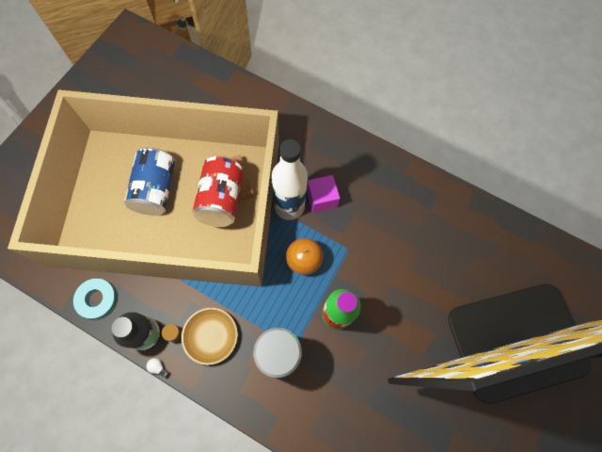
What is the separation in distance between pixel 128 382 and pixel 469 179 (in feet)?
4.734

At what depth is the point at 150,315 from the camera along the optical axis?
31.21 inches

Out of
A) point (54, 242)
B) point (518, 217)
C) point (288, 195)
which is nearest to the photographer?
point (288, 195)

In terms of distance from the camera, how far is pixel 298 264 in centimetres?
77.5

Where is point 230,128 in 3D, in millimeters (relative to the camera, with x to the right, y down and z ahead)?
(-135, -187, 847)

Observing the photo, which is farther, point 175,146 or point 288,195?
point 175,146

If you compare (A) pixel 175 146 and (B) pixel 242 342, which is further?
(A) pixel 175 146

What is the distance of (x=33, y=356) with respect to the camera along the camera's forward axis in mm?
1470

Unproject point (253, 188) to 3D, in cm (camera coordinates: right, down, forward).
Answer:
(-9.4, -7.4, 87.4)

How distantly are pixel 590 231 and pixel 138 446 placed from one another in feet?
5.810

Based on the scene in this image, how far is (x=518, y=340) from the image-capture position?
788 millimetres

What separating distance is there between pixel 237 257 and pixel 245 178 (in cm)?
15.4

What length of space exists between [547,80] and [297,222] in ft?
5.274

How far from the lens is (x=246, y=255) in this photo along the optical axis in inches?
32.67

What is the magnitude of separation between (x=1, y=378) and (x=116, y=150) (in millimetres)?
1049

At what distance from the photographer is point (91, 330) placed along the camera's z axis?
2.563ft

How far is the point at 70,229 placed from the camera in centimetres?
83.6

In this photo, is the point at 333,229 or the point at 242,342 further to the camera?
the point at 333,229

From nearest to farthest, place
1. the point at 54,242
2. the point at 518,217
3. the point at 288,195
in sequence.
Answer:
the point at 288,195, the point at 54,242, the point at 518,217

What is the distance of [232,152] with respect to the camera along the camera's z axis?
89.9cm

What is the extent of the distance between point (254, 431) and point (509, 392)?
17.39 inches

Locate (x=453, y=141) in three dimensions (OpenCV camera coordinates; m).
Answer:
(0.618, -0.340, 1.780)

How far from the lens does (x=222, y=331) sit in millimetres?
784
